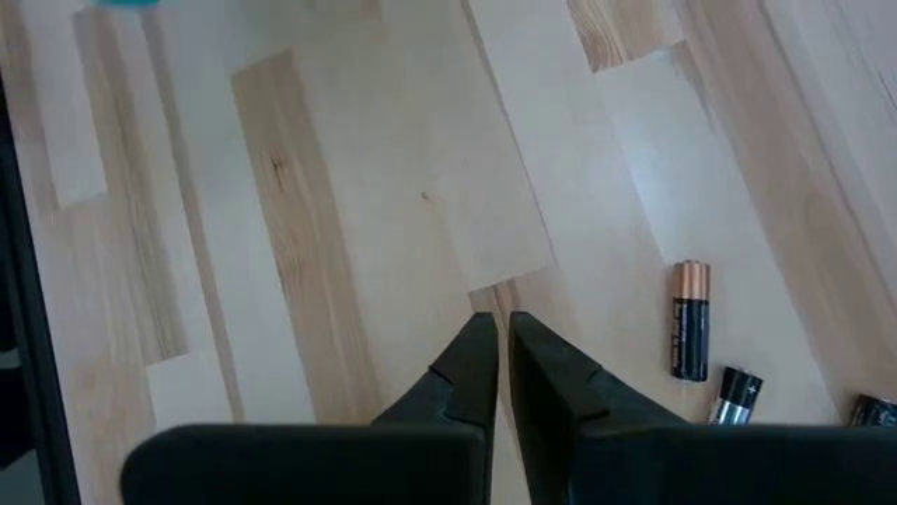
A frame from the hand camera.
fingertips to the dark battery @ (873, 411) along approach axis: 5cm.
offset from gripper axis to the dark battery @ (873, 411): 15cm to the right, 6cm down.
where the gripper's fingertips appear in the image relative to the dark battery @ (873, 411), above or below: Above.
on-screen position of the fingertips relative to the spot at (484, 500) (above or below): Above.
